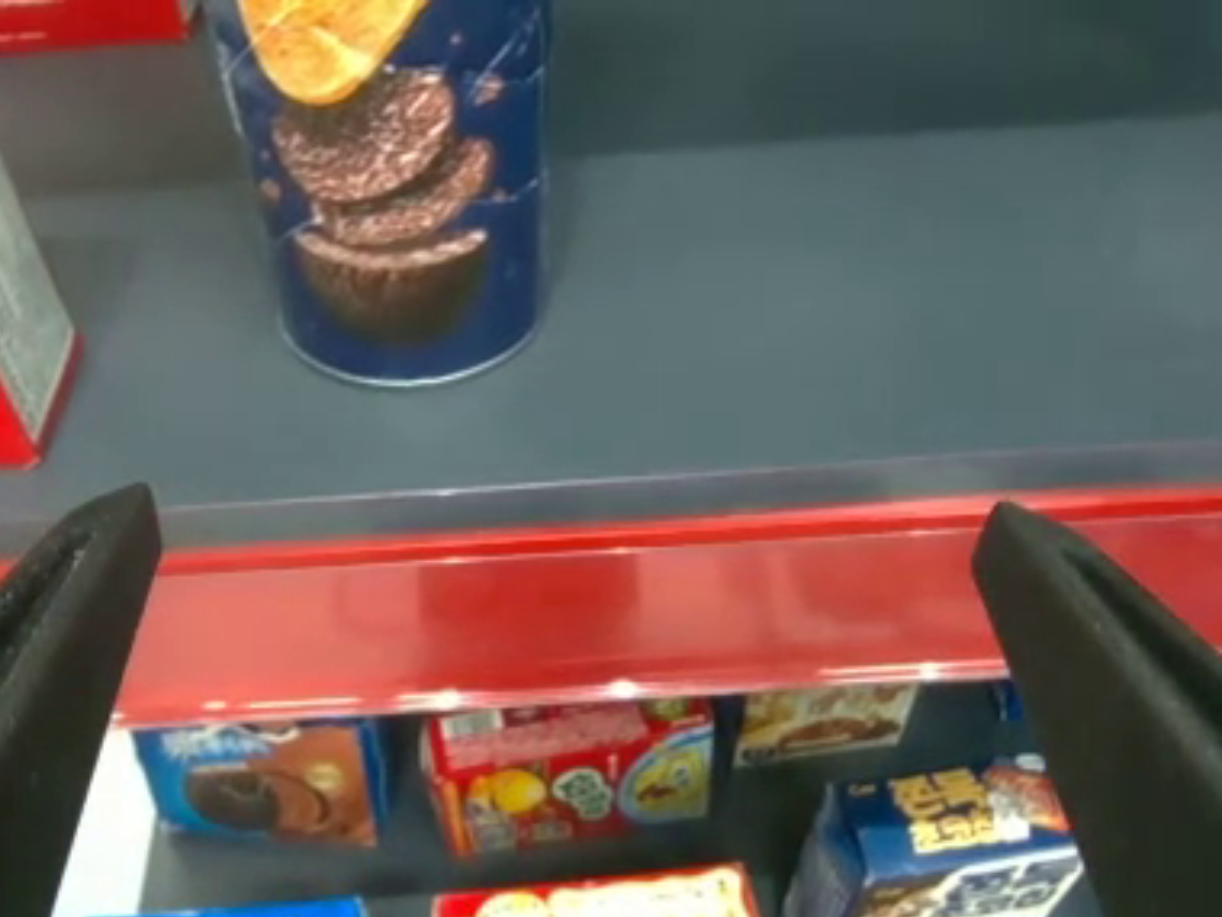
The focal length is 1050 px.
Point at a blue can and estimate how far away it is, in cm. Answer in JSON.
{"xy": [387, 91], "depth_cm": 19.9}
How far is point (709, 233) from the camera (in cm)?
28.0
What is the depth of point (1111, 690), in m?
0.099
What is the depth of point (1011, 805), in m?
0.435
